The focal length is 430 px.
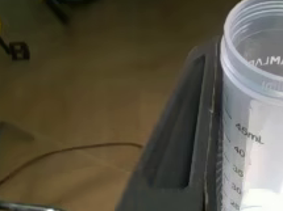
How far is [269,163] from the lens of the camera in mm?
109

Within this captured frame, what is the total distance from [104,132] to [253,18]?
5.695 feet

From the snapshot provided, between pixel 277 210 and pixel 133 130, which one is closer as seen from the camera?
pixel 277 210

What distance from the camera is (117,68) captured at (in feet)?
7.235

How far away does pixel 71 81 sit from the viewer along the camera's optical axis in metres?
2.220

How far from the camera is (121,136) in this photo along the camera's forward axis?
69.81 inches

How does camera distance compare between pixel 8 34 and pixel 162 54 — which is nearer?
pixel 162 54

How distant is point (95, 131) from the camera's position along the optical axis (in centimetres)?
185.6

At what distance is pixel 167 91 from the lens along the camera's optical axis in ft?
6.333

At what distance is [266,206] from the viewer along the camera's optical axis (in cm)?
12.4

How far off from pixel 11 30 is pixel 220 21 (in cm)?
138.9

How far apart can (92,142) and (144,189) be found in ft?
5.702

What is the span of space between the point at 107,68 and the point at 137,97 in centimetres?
35.0

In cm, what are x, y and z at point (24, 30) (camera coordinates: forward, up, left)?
(286.6, 48.0, 71.7)

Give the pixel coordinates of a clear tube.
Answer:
[282, 111]

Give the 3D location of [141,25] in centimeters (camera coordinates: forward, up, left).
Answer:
(251.8, 47.0, -0.7)

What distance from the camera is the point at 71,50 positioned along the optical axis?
249.8cm
